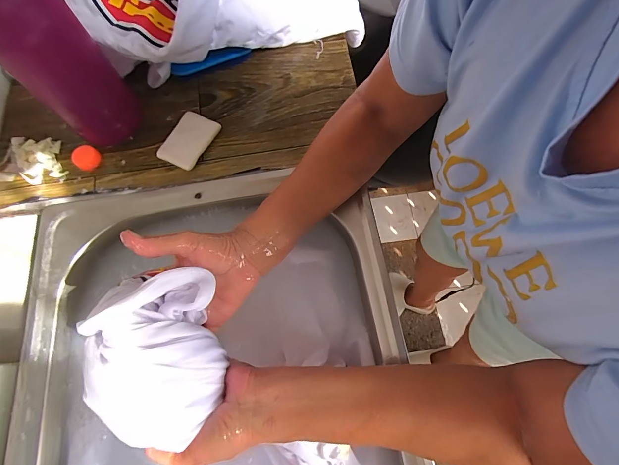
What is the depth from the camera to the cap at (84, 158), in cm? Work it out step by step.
Edges: (70, 158), (102, 158)
True size across the line of sight ≈ 4.1 cm
Size in pixels = 102 − 70 = 32 px
Focal length ≈ 310 px
Distance = focal length × true size / size in pixels = 310 × 4.1 / 32 = 39.7 cm
